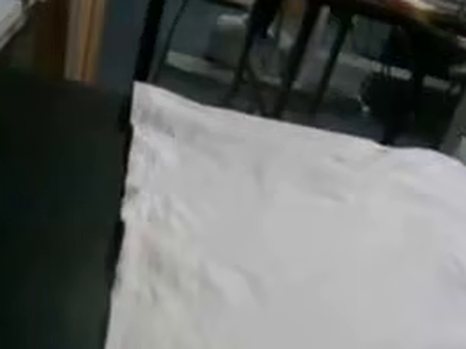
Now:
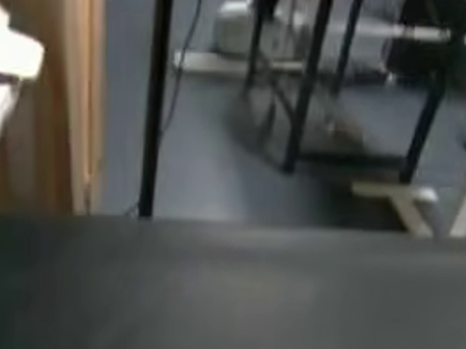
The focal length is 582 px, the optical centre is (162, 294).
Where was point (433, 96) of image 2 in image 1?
[394, 121]
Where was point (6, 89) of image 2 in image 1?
[18, 3]
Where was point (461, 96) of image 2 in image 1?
[429, 137]
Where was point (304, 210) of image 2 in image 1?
hidden
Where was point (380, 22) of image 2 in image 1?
[361, 57]
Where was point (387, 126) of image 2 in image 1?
hidden
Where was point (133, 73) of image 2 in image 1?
[125, 63]
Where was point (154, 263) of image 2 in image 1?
[120, 114]
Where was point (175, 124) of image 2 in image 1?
hidden
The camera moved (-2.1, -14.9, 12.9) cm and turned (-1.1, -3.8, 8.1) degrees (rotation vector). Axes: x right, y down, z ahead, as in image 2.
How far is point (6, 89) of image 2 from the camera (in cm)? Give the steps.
Match in image 1: (18, 3)
Lens distortion: small
Corrected for the turn = (18, 3) rotated by (1.1, 3.8, -8.1) degrees = (17, 14)
Disparity in y = 14 - 89 = -75 px
Pixels from centre = 14 - 294 = -280 px
Depth = (focal length · move down - pixels from centre · move ahead) / disparity = (582 · (-14.9) - (-280) · 12.9) / (-75) = (-8671.8 - (-3612)) / (-75) = -5059.8 / (-75) = 67.5 cm
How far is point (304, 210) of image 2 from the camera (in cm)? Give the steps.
Match in image 1: hidden, so can't triangulate
Estimated depth ≈ 213.8 cm
